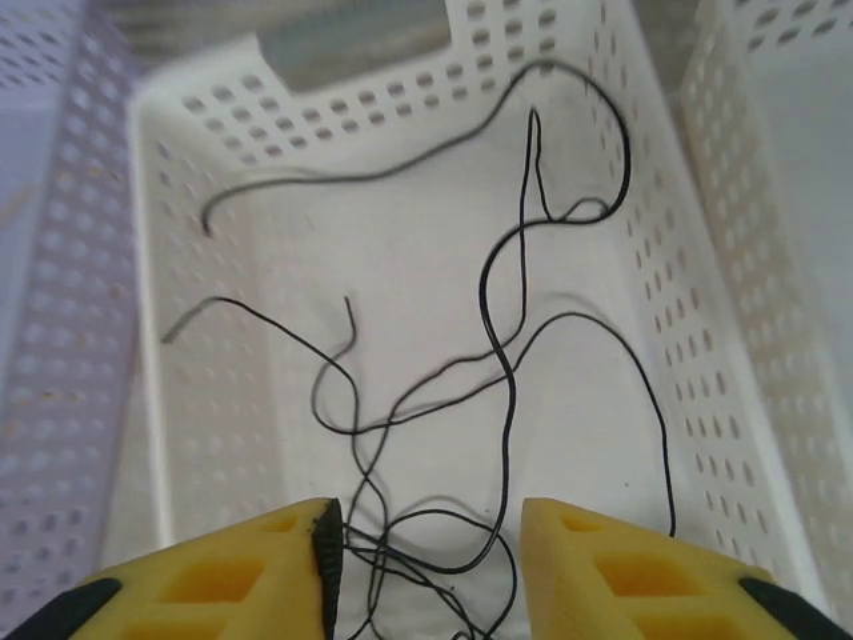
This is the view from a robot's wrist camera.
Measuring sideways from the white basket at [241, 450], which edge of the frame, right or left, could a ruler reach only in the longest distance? right
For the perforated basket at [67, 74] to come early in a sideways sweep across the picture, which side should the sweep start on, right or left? left
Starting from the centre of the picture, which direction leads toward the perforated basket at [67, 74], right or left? left
